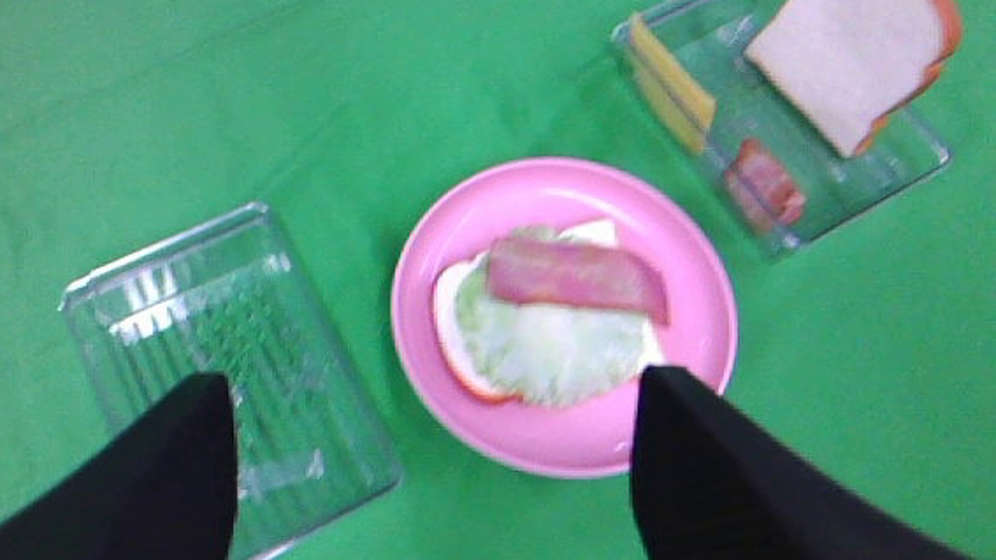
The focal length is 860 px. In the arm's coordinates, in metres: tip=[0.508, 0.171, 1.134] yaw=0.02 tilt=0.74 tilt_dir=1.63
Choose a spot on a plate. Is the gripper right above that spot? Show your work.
Plate: pixel (584, 441)
Where the gripper would land: (436, 520)
Error right in the image ≈ 0.081 m
Error up in the image ≈ 0.040 m
Image right, in the arm's axes = (cos(yaw), sin(yaw)) = (cos(0.02), sin(0.02)) = (1.000, 0.020)
Image up, in the arm's axes = (-sin(yaw), cos(yaw)) = (-0.020, 1.000)
Move = error right × image right + error up × image up = 0.081 × (1.000, 0.020) + 0.040 × (-0.020, 1.000) = (0.080, 0.042) m
Target = tip + move = (0.508, 0.171) + (0.080, 0.042) = (0.588, 0.213) m
Length of the move = √(0.080² + 0.042²) = 0.090 m
Lined up (within 0.02 m)? 0.090 ≥ 0.02, so no
